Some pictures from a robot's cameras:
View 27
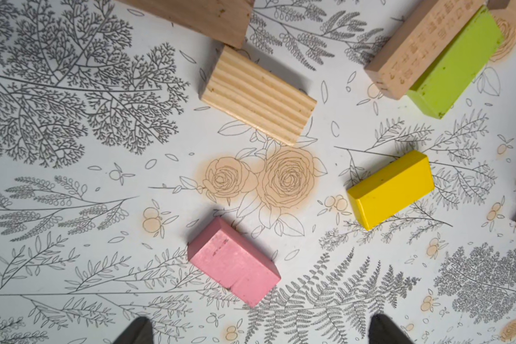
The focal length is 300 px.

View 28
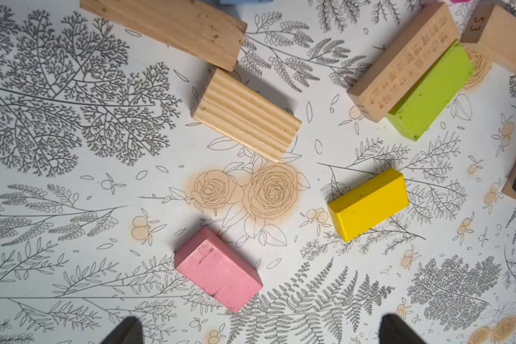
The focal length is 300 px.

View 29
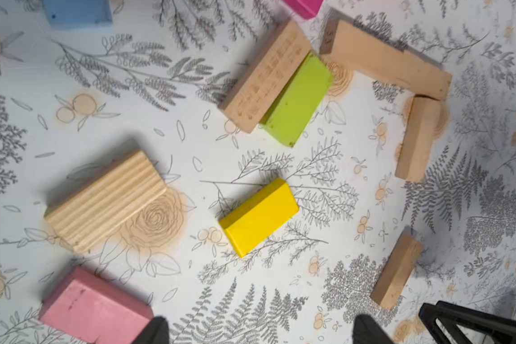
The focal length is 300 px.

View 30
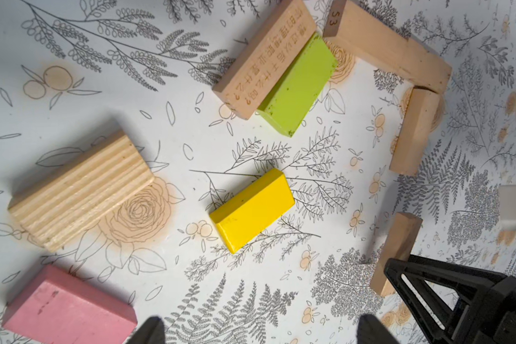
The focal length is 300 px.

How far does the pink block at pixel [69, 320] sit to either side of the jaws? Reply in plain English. The horizontal offset in the image from the tool tip to the pink block at pixel [69, 320] is 10.0 centimeters left.
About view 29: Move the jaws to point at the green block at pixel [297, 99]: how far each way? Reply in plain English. Lining up the fingers on the green block at pixel [297, 99] means moving them 2.9 centimeters right and 2.5 centimeters up.
